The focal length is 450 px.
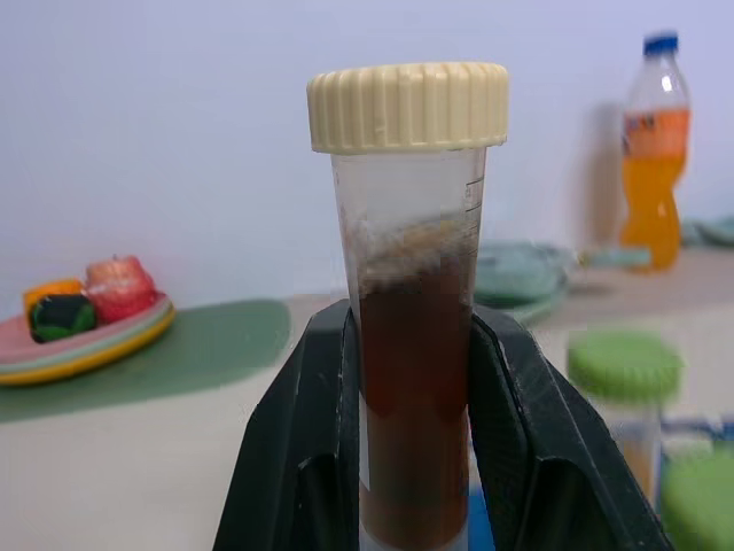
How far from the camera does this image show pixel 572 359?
152mm

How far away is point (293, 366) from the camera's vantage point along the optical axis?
0.074 metres

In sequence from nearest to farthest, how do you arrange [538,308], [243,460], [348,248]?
[243,460], [348,248], [538,308]

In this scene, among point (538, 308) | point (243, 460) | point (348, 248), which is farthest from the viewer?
point (538, 308)

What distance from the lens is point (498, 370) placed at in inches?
2.82

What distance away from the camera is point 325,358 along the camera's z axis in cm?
7.4

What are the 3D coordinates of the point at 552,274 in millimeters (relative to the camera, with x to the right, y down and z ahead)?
(181, -1, 447)

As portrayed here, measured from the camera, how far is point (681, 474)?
104 millimetres

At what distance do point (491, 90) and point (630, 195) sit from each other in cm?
54.8

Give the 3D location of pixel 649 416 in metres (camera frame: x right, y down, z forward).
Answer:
(0.087, 0.044, 0.140)

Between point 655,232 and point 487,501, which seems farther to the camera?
point 655,232

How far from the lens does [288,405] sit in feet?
0.216

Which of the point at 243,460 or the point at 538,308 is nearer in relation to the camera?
the point at 243,460

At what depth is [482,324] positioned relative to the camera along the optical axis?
8.4cm

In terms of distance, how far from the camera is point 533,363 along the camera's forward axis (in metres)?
0.071

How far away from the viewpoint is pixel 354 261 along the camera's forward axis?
8.2cm

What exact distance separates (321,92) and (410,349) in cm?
4.5

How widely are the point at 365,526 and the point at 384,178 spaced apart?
7.7 cm

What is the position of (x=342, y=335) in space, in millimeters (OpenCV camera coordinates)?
(-5, 10, 80)

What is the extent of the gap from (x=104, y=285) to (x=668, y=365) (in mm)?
571

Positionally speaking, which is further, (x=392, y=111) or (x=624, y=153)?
(x=624, y=153)
